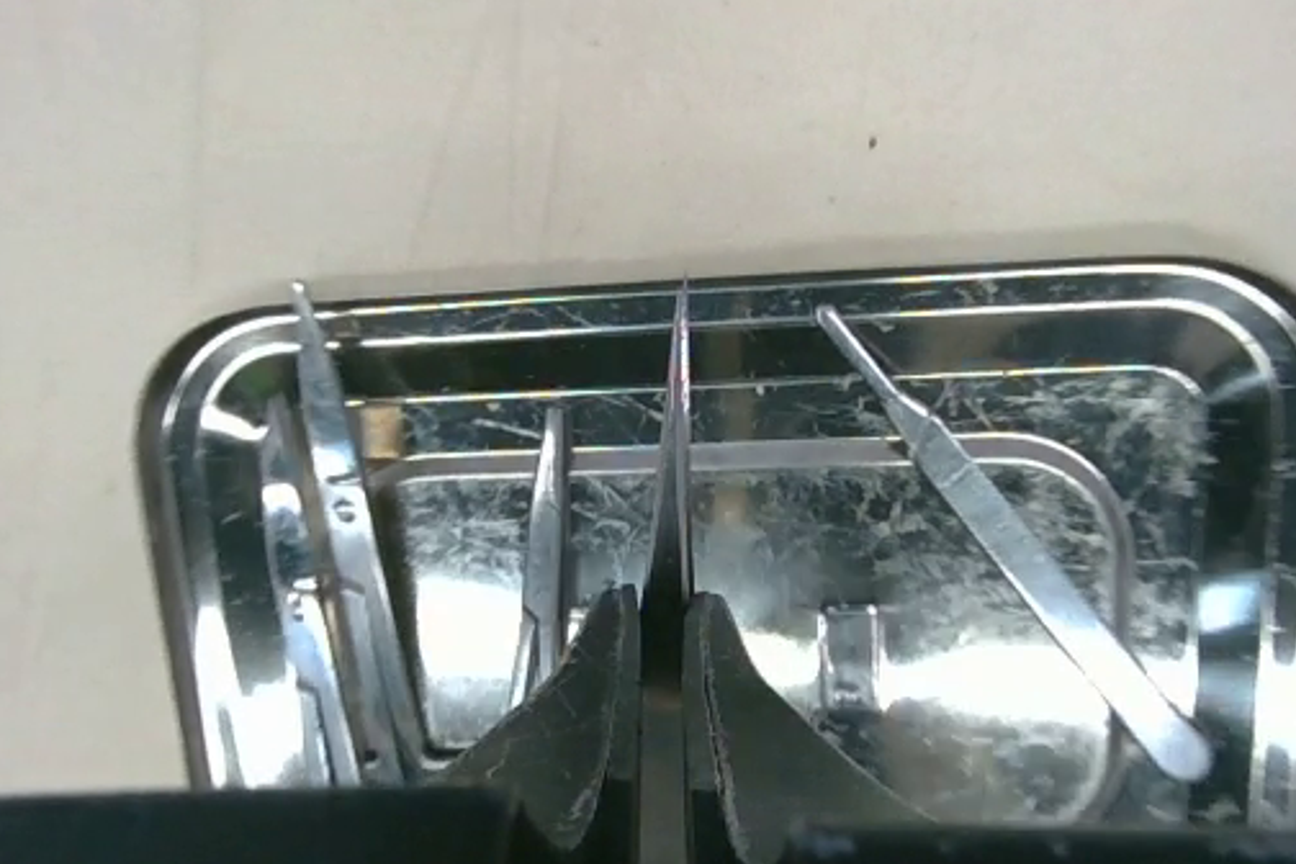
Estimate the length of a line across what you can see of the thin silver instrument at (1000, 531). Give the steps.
Actual size: about 12.5 cm
Edge pixels: (818, 309), (1201, 777)
Apparent size = sqrt((1201 - 818)^2 + (777 - 309)^2) = 605 px
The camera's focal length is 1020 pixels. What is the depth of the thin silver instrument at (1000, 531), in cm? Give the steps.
Distance = focal length * actual size / apparent size = 1020 * 12.5 / 605 = 21.1 cm
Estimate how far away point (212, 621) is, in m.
0.23
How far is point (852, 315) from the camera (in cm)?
19.9
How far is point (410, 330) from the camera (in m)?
0.21
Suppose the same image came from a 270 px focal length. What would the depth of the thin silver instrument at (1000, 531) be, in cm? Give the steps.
Distance = focal length * actual size / apparent size = 270 * 12.5 / 605 = 5.6 cm
